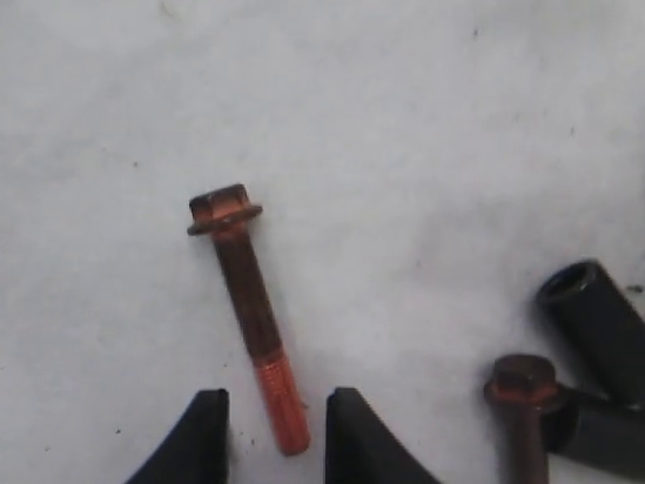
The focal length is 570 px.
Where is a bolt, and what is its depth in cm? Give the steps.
Pixel: (247, 313)
Endpoints: (218, 189), (267, 414)
Span in the image = sqrt((267 - 218)^2 + (414 - 189)^2) = 230 px
True span ≈ 6.8 cm
Distance = focal length * true span / span in the image = 570 * 6.8 / 230 = 16.9 cm
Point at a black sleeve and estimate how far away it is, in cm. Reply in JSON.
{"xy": [592, 317], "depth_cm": 15.7}
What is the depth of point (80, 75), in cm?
16.6
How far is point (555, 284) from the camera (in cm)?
16.5
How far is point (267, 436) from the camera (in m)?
0.18
